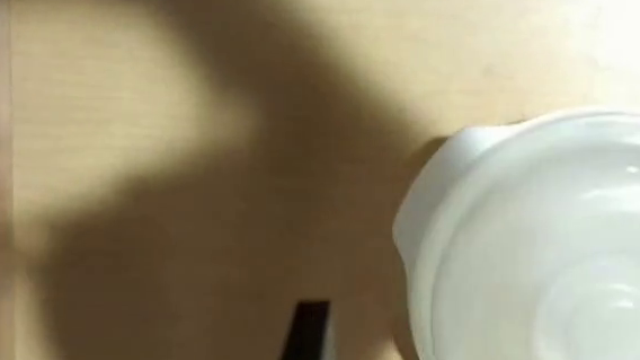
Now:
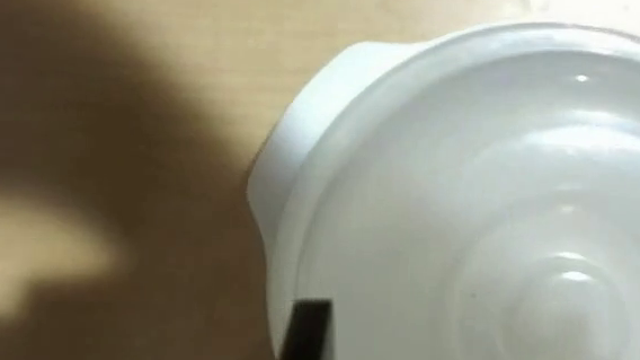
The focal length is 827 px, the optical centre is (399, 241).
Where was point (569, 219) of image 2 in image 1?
[619, 262]
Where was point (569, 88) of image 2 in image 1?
[622, 161]
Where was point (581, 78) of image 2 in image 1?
[631, 153]
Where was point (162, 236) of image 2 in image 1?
[320, 244]
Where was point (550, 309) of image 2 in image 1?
[605, 322]
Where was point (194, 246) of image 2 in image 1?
[344, 251]
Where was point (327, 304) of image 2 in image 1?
on the gripper
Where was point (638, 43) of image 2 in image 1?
out of view
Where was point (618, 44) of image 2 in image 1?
out of view
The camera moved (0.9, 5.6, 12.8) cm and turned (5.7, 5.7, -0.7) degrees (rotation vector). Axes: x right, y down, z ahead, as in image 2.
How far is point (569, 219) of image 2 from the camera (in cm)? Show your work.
In image 1: (619, 262)
Lens distortion: small
With the camera's turn undone = (619, 262) rotated by (-5.7, -5.7, 0.7) degrees = (533, 346)
Parallax in y = 346 − 219 = 127 px
Pixels from centre = 346 − 241 = 105 px
Depth = (focal length × move down − pixels from centre × move ahead) ÷ parallax = (827 × 5.6 − 105 × 12.8) ÷ 127 = (4631.2 − 1344) ÷ 127 = 3287.2 ÷ 127 = 25.9 cm
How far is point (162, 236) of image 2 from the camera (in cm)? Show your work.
In image 1: (320, 244)
Lens distortion: small
With the camera's turn undone = (320, 244) rotated by (-5.7, -5.7, 0.7) degrees = (235, 326)
Parallax in y = 326 − 236 = 90 px
Pixels from centre = 326 − 241 = 85 px
Depth = (focal length × move down − pixels from centre × move ahead) ÷ parallax = (827 × 5.6 − 85 × 12.8) ÷ 90 = (4631.2 − 1088) ÷ 90 = 3543.2 ÷ 90 = 39.4 cm
